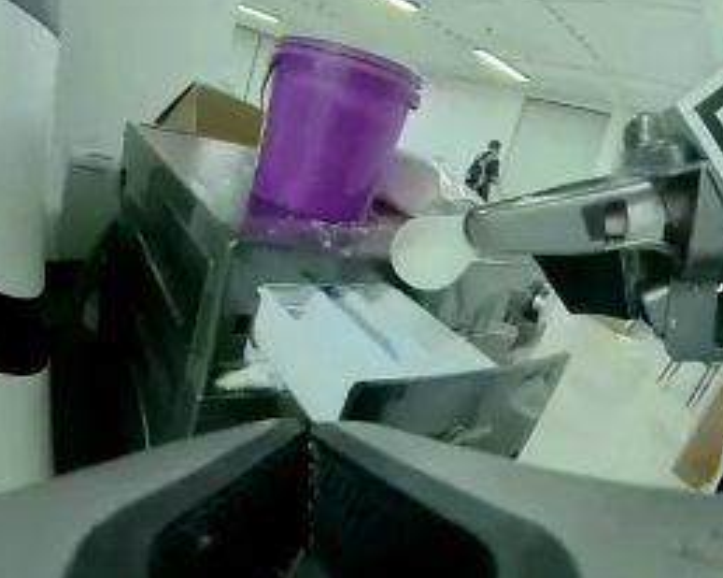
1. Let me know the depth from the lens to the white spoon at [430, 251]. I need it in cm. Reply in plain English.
It's 26.3 cm away.
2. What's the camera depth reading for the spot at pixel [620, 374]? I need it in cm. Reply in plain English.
About 357.3 cm from the camera.
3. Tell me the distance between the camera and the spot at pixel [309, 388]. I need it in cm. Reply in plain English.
Close to 30.5 cm.
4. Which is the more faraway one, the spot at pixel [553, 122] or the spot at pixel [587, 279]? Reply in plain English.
Looks like the spot at pixel [553, 122].
